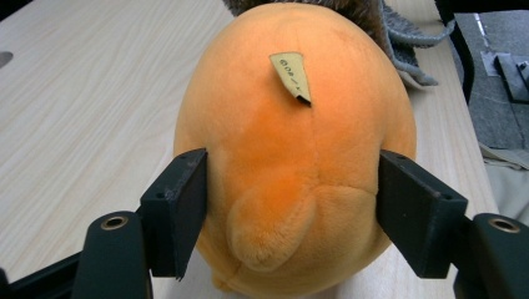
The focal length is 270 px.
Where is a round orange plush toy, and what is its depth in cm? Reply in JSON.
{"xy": [292, 234], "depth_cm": 7.6}
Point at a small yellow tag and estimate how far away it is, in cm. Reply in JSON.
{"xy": [287, 61], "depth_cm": 8.1}
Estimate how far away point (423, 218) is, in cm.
7.0
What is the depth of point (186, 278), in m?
0.156
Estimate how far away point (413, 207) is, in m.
0.074
